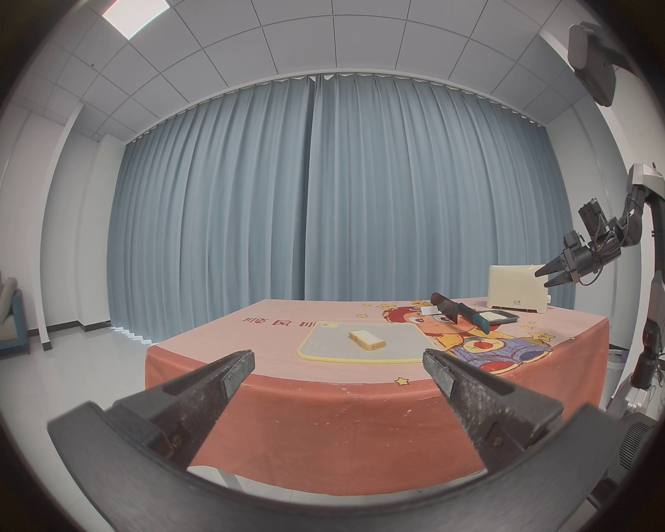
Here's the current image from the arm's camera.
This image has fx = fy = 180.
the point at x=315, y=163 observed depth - 1.28 metres
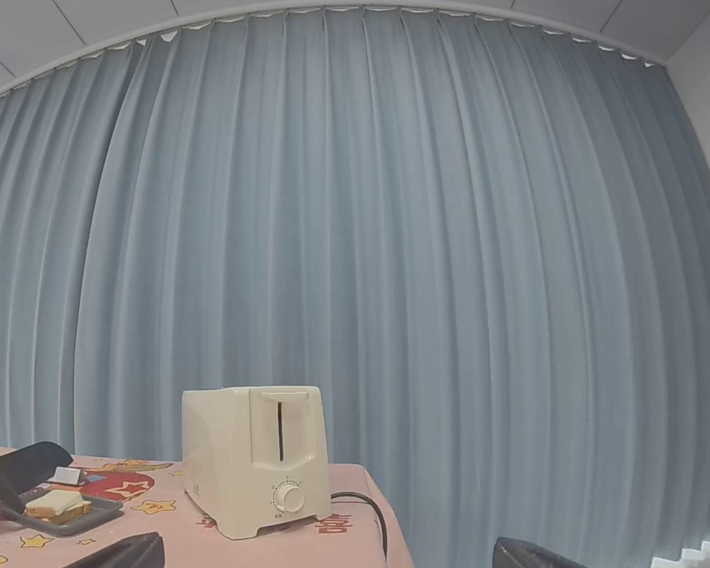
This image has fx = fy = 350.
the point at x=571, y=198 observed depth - 1.45 metres
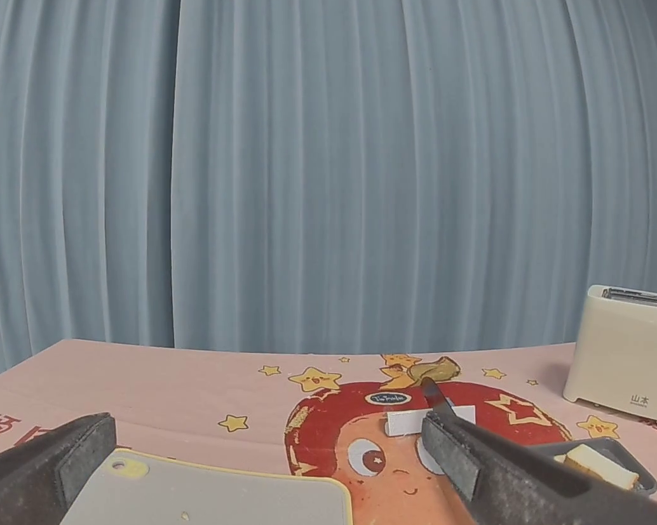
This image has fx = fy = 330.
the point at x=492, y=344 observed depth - 1.24 metres
